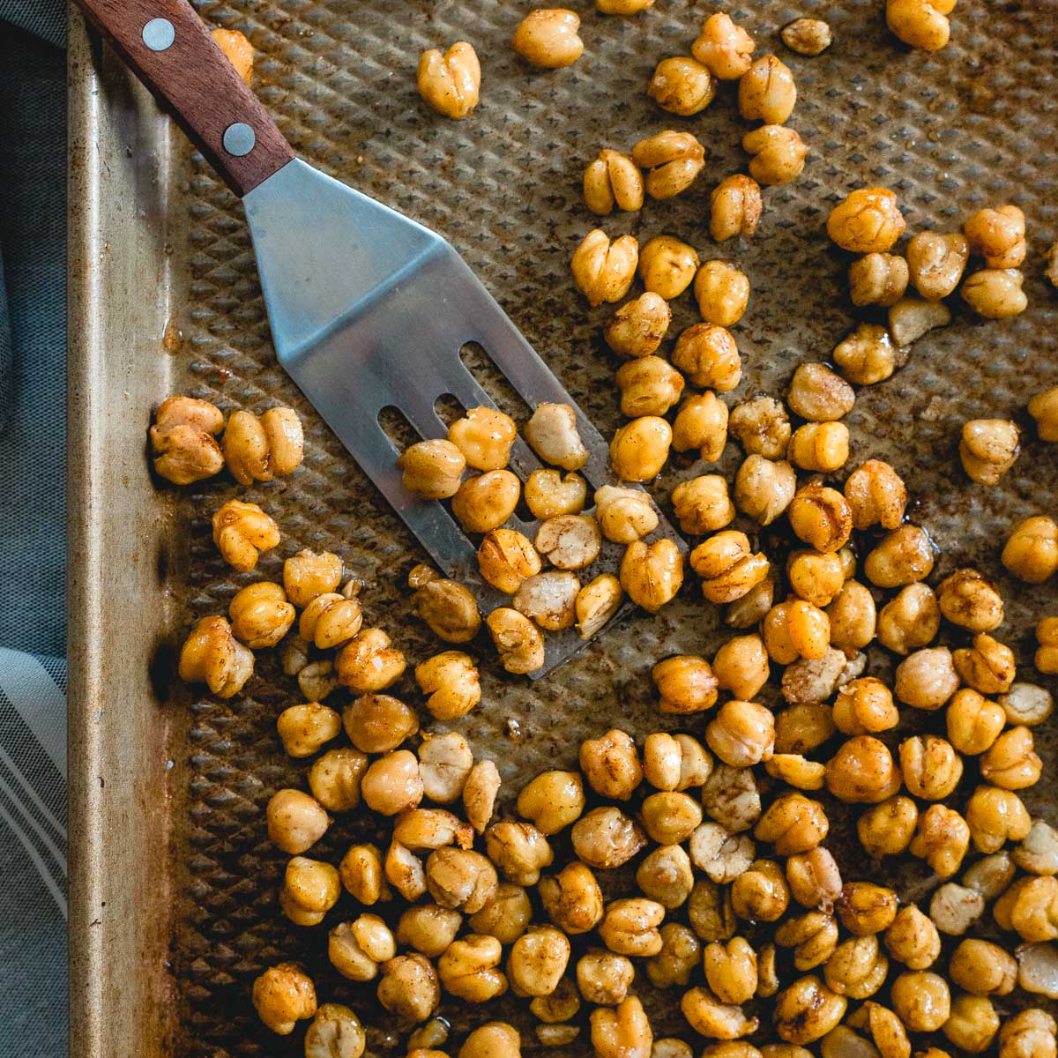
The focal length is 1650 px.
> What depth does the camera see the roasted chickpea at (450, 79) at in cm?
27 centimeters
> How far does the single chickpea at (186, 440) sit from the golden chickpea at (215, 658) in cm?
3 centimeters
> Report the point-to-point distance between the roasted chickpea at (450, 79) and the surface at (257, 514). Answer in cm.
8 centimeters
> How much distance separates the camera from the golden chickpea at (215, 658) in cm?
26 centimeters
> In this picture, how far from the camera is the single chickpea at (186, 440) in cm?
26 centimeters
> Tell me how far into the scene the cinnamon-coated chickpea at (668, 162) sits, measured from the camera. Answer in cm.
27 centimeters
